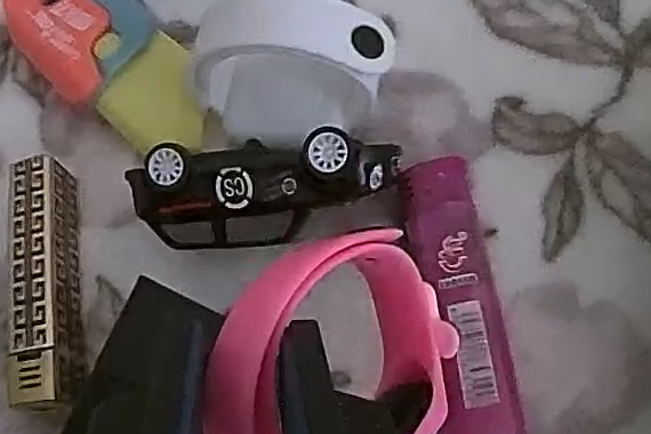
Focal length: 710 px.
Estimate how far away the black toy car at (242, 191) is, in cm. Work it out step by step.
True size ≈ 6.9 cm
Edges: (133, 203), (396, 175)
Size in the image = √((396 - 133)² + (203 - 175)²) = 264 px
Depth = focal length × true size / size in the image = 710 × 6.9 / 264 = 18.6 cm
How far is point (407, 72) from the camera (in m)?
0.212
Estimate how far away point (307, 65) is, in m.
0.186
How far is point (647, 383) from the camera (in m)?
0.146
